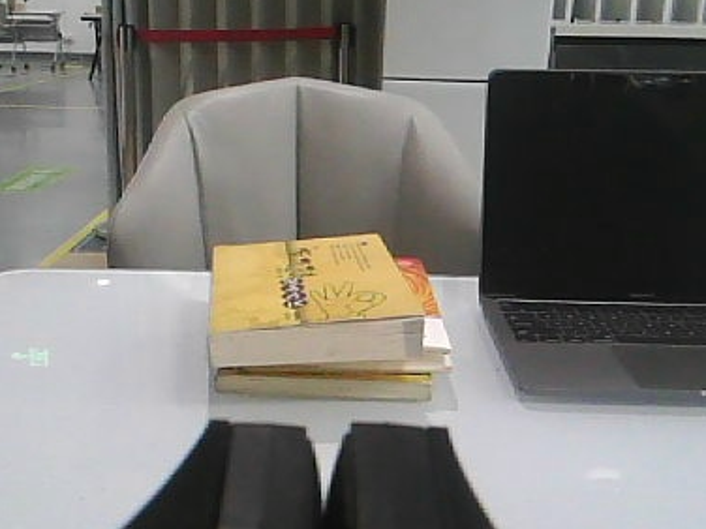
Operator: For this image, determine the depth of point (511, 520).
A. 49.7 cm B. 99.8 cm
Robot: A
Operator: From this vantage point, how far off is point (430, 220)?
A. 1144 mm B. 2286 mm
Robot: A
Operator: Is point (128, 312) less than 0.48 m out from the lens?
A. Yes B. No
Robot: B
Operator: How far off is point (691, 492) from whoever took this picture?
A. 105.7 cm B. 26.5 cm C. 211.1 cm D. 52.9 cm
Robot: D
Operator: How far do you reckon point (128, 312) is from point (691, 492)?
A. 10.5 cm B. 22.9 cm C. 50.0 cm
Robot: C
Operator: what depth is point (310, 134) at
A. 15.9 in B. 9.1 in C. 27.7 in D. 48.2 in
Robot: D
